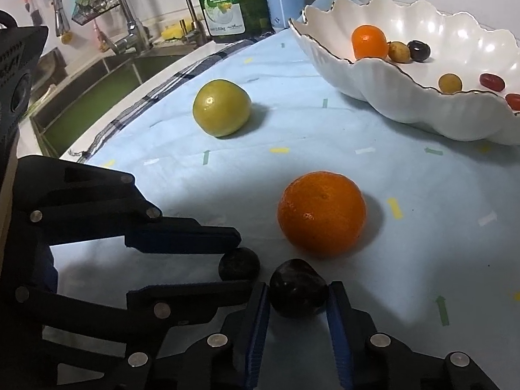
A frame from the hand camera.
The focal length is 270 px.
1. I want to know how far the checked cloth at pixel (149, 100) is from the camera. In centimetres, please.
28.0 centimetres
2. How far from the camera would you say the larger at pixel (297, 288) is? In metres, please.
0.112 metres
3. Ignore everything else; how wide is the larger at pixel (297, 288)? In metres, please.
0.028 metres
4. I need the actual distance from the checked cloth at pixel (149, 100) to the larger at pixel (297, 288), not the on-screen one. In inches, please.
12.1 inches
